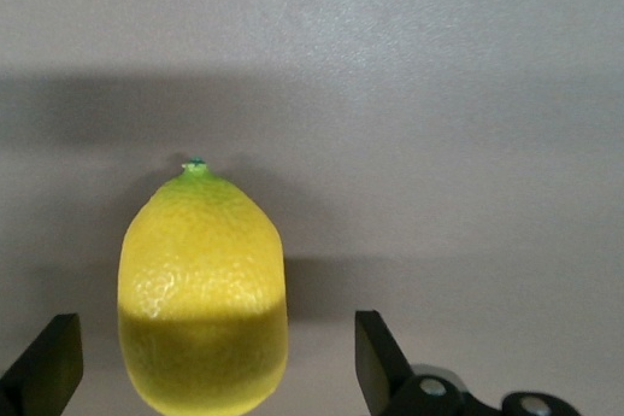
Query: What lateral offset separates the lemon from the gripper's fingertips in inches?
Result: 0.1 left
